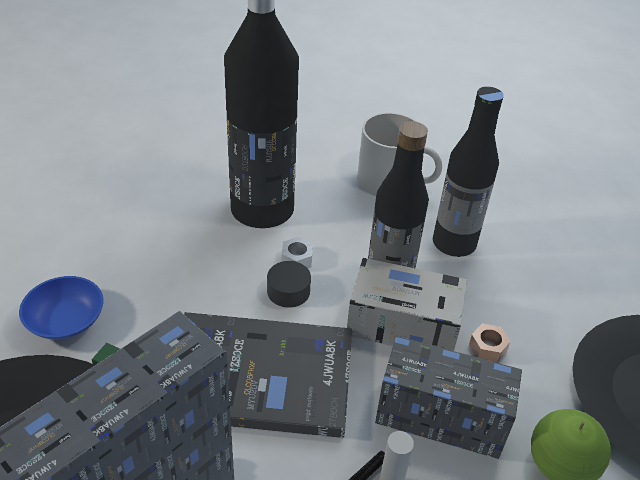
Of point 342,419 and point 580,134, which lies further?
point 580,134

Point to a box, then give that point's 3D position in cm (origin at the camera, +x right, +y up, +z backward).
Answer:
[449, 397], at (12.6, -15.4, -72.3)

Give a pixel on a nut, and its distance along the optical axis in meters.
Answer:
(298, 248), 0.960 meters

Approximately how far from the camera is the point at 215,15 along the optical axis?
1.425m

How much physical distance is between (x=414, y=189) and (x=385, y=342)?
0.183 metres

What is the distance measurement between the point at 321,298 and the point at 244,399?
182 mm

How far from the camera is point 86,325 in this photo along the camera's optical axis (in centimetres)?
83.1

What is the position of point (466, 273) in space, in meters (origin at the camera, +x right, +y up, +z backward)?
(0.189, -0.043, -0.955)

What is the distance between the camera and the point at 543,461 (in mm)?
719

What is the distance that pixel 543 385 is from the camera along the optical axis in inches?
32.79

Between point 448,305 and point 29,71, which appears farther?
point 29,71

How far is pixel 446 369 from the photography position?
747mm

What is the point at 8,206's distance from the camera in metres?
1.004

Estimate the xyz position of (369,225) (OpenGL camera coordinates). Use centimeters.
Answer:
(6.8, 2.0, -101.2)

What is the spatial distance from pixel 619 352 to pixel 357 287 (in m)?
0.316

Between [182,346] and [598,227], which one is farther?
[598,227]

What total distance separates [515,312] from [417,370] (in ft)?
0.729

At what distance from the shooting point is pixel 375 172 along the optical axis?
1031 millimetres

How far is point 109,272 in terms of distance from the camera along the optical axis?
3.036 ft
